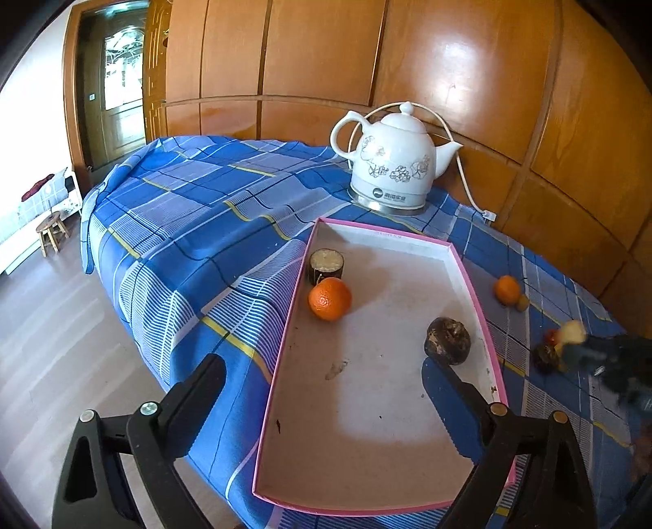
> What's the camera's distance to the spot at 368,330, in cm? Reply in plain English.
The distance from the camera to the spot at 368,330 comes out to 23.0 cm.
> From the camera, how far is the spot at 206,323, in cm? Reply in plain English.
The spot at 206,323 is at a depth of 21.5 cm.
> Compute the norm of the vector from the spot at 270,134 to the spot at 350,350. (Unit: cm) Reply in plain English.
From the spot at 270,134 to the spot at 350,350 it is 75.4 cm.
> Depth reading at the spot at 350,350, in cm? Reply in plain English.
The estimated depth of the spot at 350,350 from the camera is 21.2 cm.
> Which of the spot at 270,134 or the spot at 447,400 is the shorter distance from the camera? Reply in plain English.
In the depth comparison of the spot at 270,134 and the spot at 447,400, the closer one is the spot at 447,400.
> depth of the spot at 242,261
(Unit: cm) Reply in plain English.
Looking through the camera, the spot at 242,261 is about 27.2 cm away.
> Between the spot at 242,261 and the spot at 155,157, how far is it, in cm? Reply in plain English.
Between the spot at 155,157 and the spot at 242,261, the distance is 60.8 cm.
